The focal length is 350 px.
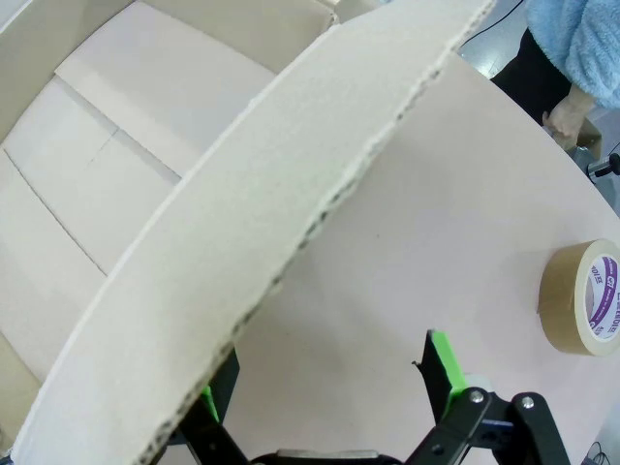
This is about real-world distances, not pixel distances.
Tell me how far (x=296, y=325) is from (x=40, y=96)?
1.125 ft

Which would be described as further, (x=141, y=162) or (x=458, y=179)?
(x=458, y=179)

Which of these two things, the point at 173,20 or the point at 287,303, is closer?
the point at 287,303

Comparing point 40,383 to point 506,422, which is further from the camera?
point 40,383

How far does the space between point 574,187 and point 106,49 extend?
1.691ft

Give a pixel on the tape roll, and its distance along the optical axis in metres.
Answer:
[581, 295], 0.226 metres

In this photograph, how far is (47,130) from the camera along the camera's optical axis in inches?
9.89

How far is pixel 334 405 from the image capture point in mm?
242

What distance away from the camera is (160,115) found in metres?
0.264

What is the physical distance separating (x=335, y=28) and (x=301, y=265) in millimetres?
166

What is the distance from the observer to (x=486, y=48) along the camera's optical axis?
1417mm

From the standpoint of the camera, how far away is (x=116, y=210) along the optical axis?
248 mm

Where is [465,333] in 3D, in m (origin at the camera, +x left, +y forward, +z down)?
(-0.129, 0.261, 0.077)

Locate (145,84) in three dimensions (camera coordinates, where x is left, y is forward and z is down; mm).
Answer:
(149, 267, -142)

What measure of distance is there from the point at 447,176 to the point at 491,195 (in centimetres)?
4.8

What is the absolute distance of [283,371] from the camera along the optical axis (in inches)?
9.55

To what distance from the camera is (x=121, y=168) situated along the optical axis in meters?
0.254

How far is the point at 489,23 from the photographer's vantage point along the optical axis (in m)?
1.462
